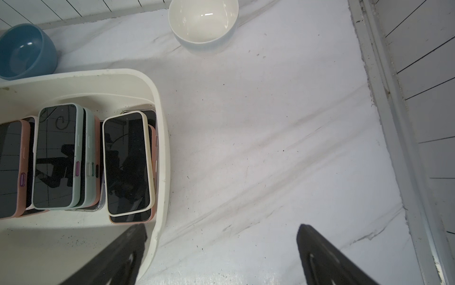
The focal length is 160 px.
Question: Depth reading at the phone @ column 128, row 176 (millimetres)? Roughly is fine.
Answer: 250

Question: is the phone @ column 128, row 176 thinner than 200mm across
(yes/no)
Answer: Yes.

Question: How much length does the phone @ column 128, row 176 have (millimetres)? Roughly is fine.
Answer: 150

